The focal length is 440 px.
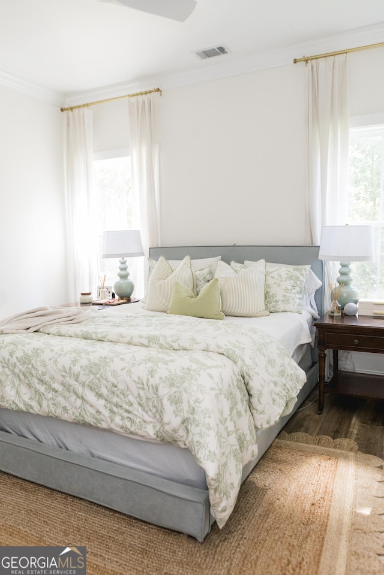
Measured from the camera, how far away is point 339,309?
11.3ft

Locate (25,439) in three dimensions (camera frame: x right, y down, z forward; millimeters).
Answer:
(-867, 795, 2299)

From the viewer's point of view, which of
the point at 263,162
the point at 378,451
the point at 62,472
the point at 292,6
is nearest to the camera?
the point at 62,472

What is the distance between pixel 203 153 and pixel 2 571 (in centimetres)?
365

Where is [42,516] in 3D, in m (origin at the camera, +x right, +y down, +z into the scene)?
(-0.69, 1.05, 2.03)

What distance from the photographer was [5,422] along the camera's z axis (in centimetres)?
245

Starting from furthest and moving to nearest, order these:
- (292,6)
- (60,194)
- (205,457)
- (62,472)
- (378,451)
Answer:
(60,194)
(292,6)
(378,451)
(62,472)
(205,457)

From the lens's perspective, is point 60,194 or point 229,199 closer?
point 229,199

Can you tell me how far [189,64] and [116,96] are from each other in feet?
3.24

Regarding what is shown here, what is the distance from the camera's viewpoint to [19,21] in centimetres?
328

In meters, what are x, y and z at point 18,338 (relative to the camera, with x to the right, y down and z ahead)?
(-0.98, 0.29, 2.49)

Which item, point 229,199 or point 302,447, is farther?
point 229,199

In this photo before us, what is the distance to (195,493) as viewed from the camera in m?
1.82

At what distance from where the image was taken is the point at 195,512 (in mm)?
1807

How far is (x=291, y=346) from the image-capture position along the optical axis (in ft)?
9.58

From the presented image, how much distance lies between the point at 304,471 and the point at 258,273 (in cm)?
152

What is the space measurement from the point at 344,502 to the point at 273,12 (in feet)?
10.6

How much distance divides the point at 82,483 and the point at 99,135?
12.7 feet

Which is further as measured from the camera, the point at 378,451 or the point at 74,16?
the point at 74,16

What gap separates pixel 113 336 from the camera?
2.40 meters

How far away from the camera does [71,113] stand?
495cm

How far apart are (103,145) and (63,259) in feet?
4.47

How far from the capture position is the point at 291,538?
1.87 metres
